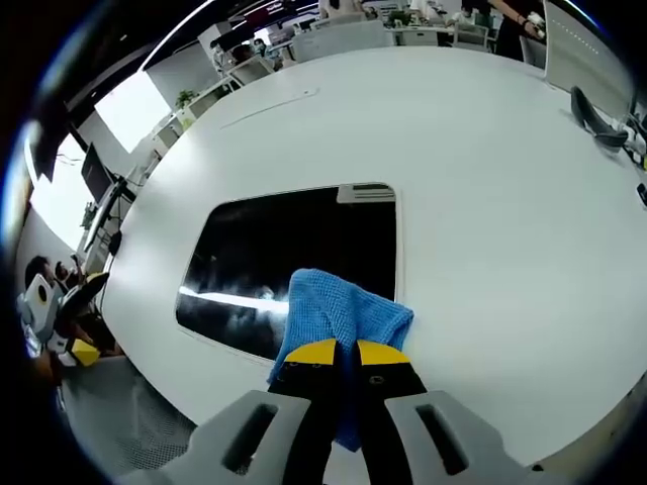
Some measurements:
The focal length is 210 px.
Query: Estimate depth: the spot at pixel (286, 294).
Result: 15.9 centimetres.
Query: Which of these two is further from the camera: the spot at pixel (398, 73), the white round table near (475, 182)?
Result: The spot at pixel (398, 73).
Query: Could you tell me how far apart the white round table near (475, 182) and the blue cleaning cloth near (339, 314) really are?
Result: 17.4 centimetres.
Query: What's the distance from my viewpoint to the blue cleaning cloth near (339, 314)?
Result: 11.4 centimetres.
